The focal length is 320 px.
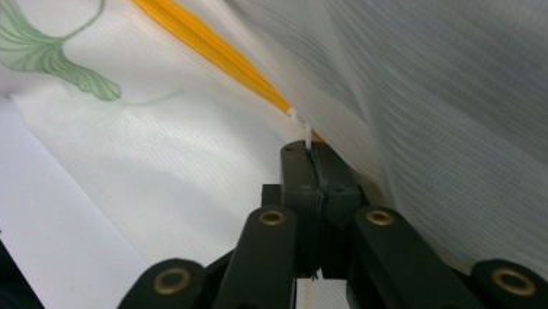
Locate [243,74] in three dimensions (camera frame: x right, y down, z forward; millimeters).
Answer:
(-10, -26, 101)

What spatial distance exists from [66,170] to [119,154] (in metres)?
0.029

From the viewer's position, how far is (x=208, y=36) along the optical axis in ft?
0.327

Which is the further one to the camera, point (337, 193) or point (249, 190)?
point (249, 190)

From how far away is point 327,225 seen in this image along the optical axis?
71mm

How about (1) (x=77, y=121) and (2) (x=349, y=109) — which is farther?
(1) (x=77, y=121)

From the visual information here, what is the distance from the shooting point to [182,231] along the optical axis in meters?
0.128

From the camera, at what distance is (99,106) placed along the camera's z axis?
0.141m

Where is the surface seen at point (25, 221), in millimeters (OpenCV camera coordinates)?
(-112, 30, 144)

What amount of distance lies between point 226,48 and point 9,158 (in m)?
0.125

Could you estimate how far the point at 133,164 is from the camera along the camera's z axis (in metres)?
0.135

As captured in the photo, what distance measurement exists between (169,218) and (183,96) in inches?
1.99

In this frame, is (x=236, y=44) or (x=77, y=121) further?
(x=77, y=121)

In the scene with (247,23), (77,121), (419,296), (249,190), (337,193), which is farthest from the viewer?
(77,121)

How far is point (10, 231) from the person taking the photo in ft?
0.473

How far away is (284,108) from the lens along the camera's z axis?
3.93 inches

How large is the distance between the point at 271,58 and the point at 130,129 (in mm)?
78

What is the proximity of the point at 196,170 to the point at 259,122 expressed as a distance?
39 mm

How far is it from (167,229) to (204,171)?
2.8 cm

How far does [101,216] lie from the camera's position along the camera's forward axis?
0.449ft

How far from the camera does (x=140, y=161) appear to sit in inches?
5.28

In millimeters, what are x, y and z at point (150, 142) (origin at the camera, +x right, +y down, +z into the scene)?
(-52, -5, 133)

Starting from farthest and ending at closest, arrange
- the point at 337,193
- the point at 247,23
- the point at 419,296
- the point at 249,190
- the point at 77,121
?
the point at 77,121
the point at 249,190
the point at 247,23
the point at 337,193
the point at 419,296
